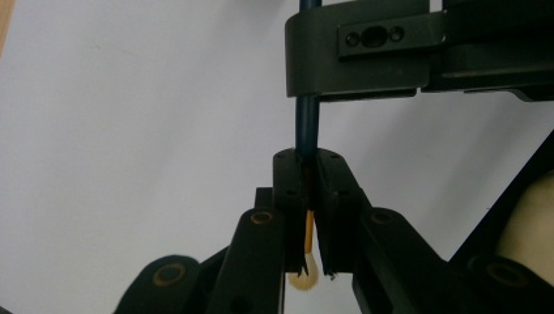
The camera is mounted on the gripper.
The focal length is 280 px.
> What's the extra depth of pixel <327, 106> beyond the stick at <307, 128>?
1. 17.3 centimeters 2. 35.8 centimeters
1. 17.3 centimeters
> What distance is pixel <59, 175> from the camera at?
1. 31.4 centimeters 2. 74.5 centimeters 3. 20.4 centimeters 4. 48.4 centimeters
1. 31.4 centimeters
> How far is pixel <337, 186> from where the picture was taken?
1. 7.2 centimeters 2. 32.7 centimeters 3. 70.0 centimeters 4. 15.3 centimeters
1. 7.2 centimeters
> i need the depth for pixel <465, 118>
1. 44.5 centimeters 2. 7.5 centimeters 3. 13.5 centimeters 4. 24.6 centimeters
4. 24.6 centimeters
> distance from camera to pixel <234, 64>?
1. 26.4 centimeters 2. 56.6 centimeters
1. 26.4 centimeters
> Depth estimate for pixel <228, 213>, please.
1. 16.5 centimeters 2. 29.5 centimeters 3. 94.4 centimeters 4. 52.8 centimeters
2. 29.5 centimeters
> If I'm looking through this camera, how far away is pixel <359, 67>?
1. 3.7 centimeters 2. 6.6 centimeters 3. 11.8 centimeters
2. 6.6 centimeters
> need distance the stick at <307, 128> to pixel <465, 118>
1. 39.3 centimeters 2. 12.7 centimeters 3. 22.3 centimeters 4. 69.4 centimeters
3. 22.3 centimeters
